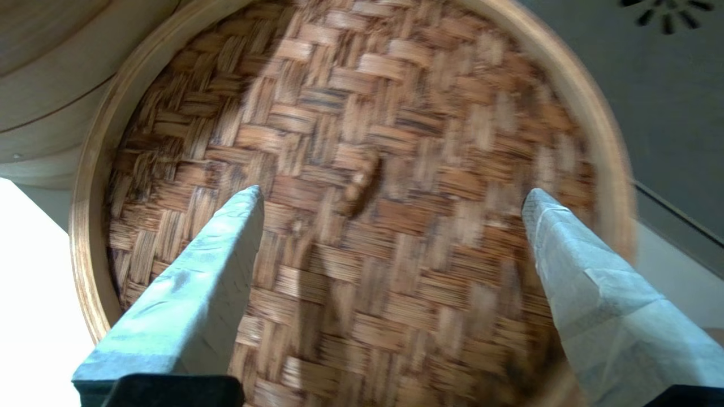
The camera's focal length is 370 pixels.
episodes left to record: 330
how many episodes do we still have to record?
330 episodes
Distance between the lid at (362, 102) and pixel (354, 350) please
Measure in inches. Leave out the unit.
4.6
If I drew a straight line from pixel (465, 176) to the small brown knob at (360, 186), how long would it be, in inches? Leave out the unit.
2.0
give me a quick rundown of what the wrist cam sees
A round woven piece with a pale rim fills most of the view, and there's a small brown loop near its middle. Two fingers wrapped in pale material reach in from the bottom corners. Some curved light wood shows at the top left and a grey surface at the top right.
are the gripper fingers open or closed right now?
They're open, with a wide gap between them.
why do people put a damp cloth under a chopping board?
It stops the board from sliding around while you cut.
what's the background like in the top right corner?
It's a plain grey surface with a few short dark marks fanned out near the top edge.
Work out how far the lid at (362, 102) is from the camera's viewpoint. Measure in inches. Leave out the unit.
7.1
